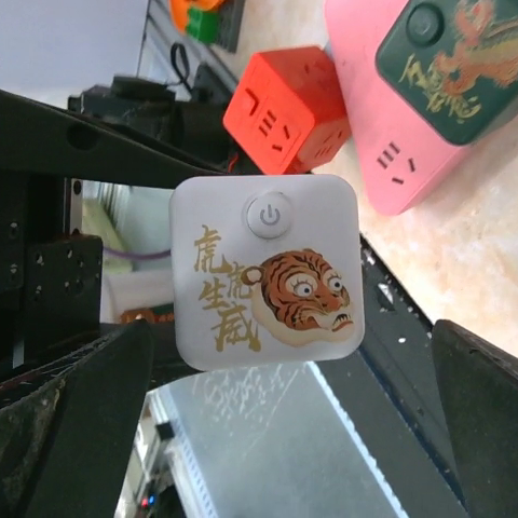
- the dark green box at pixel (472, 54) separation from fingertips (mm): 119
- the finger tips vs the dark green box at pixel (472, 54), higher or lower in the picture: lower
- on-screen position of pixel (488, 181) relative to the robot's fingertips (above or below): above
